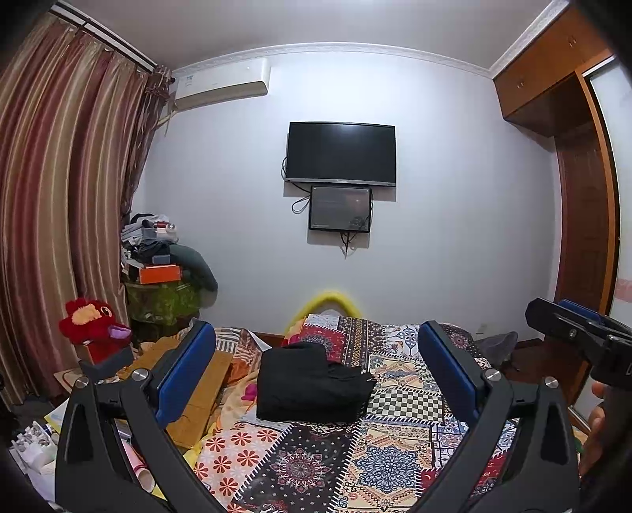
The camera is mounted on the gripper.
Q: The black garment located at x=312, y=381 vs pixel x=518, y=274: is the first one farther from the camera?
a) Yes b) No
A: b
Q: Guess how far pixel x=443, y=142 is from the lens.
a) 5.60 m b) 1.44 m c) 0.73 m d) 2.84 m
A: b
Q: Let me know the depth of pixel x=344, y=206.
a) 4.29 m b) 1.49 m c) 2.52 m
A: b
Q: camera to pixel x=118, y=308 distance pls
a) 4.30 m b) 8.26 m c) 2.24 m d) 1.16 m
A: d
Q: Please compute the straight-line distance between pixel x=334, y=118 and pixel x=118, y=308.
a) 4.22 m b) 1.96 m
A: b
